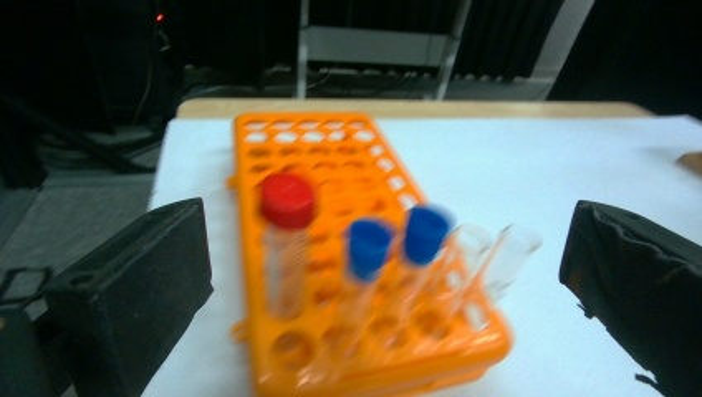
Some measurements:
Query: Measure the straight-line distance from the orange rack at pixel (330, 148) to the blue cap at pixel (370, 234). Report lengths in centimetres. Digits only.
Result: 17.2
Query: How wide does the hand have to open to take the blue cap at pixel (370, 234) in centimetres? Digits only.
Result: 1.3
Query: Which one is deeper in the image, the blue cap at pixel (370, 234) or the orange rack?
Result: orange rack
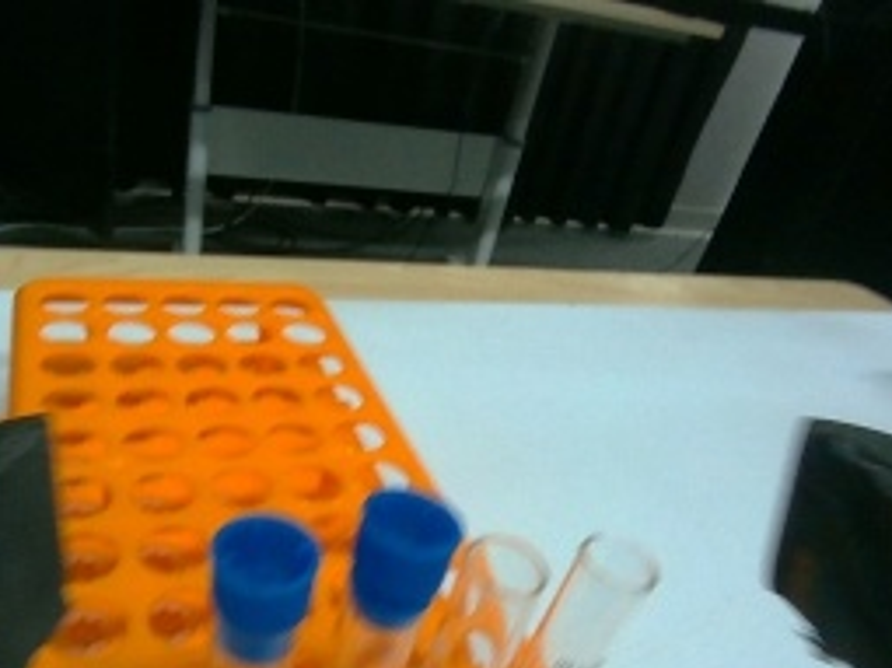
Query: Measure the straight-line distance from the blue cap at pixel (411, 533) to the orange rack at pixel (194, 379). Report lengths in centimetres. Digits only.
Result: 16.1
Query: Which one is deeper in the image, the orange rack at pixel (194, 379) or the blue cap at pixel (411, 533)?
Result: orange rack
